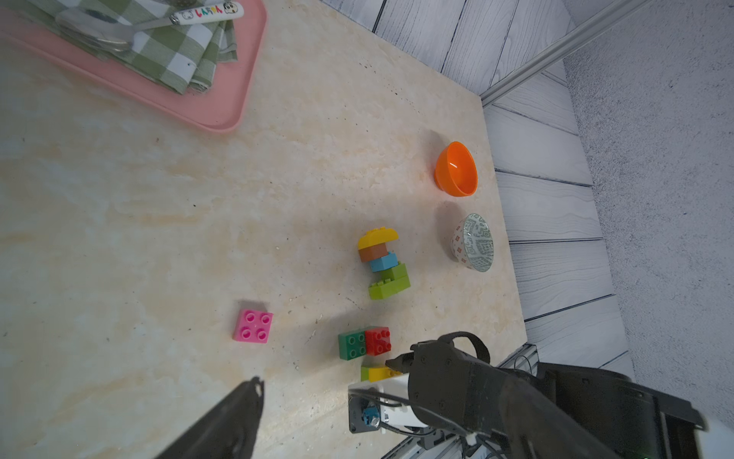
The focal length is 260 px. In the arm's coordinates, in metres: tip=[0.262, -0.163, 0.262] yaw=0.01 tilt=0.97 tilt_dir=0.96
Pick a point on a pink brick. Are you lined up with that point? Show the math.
Pink brick: pixel (253, 326)
Going straight down, the gripper lands at: (230, 342)
Offset right in the picture: about 0.016 m
Offset up in the picture: about 0.017 m
Picture right, in the arm's axes = (cos(yaw), sin(yaw)) = (cos(0.01), sin(0.01)) = (1.000, 0.010)
Picture up, in the arm's axes = (-sin(yaw), cos(yaw)) = (-0.010, 1.000)
Move = offset right * picture right + offset up * picture up = 0.016 * (1.000, 0.010) + 0.017 * (-0.010, 1.000) = (0.016, 0.017) m
Target = tip + move = (0.262, -0.163) + (0.016, 0.017) = (0.278, -0.146) m
Distance to move = sqrt(0.016^2 + 0.017^2) = 0.023 m
Lined up (within 0.02 m)? 0.023 >= 0.02, so no
